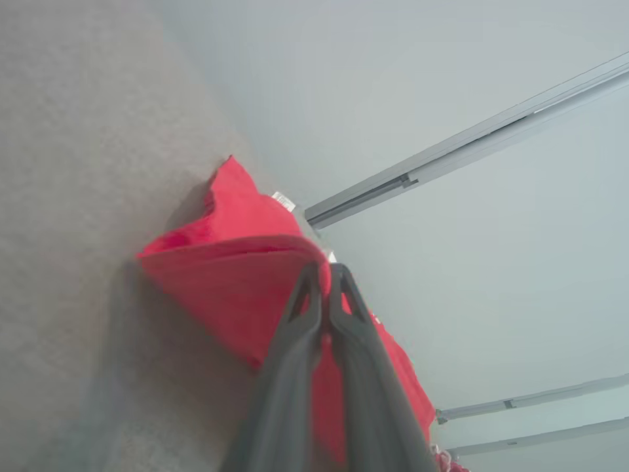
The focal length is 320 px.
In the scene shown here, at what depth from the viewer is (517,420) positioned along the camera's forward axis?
111.7 cm

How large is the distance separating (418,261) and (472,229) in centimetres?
15.4

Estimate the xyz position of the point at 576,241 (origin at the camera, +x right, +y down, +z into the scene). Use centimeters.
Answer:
(64.0, 1.3, 73.9)

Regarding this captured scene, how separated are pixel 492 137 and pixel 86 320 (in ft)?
2.379

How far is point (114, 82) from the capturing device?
8.47 inches

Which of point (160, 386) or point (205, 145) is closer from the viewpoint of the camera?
point (160, 386)

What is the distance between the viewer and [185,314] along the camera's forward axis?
18.3 cm

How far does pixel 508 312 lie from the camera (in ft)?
2.890

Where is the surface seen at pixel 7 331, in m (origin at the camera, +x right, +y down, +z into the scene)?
(-0.112, 0.035, 0.116)

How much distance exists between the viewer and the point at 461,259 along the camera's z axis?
808mm

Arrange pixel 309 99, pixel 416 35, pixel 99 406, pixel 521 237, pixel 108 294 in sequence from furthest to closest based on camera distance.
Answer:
pixel 521 237 > pixel 309 99 > pixel 416 35 > pixel 108 294 > pixel 99 406

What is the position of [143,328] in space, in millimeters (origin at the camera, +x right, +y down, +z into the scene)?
(-84, 46, 160)

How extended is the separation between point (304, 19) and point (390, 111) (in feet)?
0.729

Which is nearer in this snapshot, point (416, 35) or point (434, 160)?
point (416, 35)

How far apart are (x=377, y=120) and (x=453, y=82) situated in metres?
0.155

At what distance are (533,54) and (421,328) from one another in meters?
0.731

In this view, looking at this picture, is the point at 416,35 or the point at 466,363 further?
the point at 466,363

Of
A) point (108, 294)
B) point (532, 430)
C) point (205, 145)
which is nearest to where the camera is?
point (108, 294)

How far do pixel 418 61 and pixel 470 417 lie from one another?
1.252m

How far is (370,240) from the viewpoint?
81.4 centimetres

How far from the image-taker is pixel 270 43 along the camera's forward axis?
1.949 ft

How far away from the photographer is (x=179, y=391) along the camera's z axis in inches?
6.33

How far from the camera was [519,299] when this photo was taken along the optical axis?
853 millimetres
